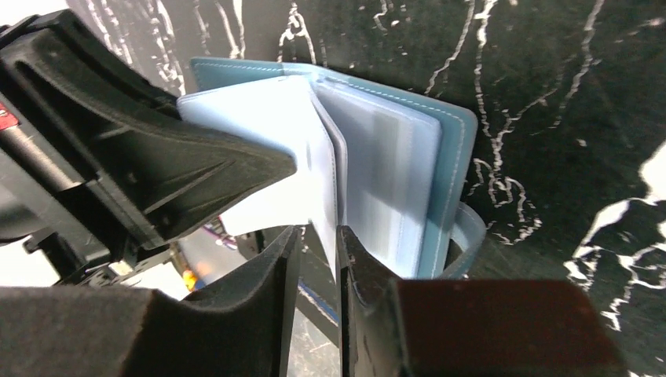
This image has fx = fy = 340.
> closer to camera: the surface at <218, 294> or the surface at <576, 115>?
The surface at <218, 294>.
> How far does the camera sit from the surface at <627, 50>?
8.5 centimetres.
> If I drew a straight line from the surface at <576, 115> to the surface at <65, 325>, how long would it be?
12.3 centimetres.
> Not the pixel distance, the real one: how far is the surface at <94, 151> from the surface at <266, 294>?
10.1 centimetres.
